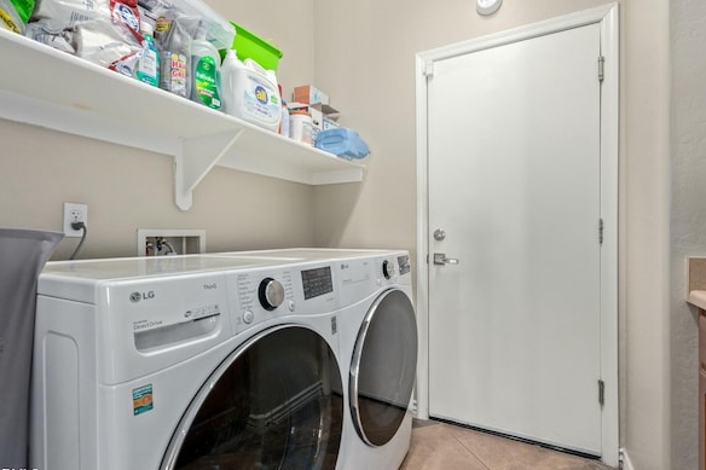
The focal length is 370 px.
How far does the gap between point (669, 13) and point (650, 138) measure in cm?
38

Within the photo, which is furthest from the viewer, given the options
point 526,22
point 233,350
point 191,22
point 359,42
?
point 359,42

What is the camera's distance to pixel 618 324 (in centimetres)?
171

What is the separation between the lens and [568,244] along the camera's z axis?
179cm

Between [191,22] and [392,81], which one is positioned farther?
[392,81]

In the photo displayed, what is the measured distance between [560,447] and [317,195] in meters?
1.86

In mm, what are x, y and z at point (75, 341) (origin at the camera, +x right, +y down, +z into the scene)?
(-465, 178, 609)

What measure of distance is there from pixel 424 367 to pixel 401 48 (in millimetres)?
1806

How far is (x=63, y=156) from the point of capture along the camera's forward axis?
3.83 ft

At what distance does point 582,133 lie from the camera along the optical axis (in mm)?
1760

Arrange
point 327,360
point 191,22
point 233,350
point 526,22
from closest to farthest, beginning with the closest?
point 233,350
point 327,360
point 191,22
point 526,22

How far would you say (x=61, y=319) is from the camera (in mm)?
642

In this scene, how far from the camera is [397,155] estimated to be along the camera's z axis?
7.13 ft

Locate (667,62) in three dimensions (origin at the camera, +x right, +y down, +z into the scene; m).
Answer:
(0.93, -0.51, 1.15)

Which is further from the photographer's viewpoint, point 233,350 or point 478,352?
point 478,352

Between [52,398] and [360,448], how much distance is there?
35.3 inches

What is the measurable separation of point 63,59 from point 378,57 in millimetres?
1727

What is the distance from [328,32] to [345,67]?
0.28 metres

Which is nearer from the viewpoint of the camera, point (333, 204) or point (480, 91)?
point (480, 91)

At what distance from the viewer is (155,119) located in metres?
1.28

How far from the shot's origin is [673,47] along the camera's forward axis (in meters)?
1.14

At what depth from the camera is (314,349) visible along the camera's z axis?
1.00m

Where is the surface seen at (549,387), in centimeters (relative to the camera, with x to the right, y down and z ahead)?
(94, 73, 182)
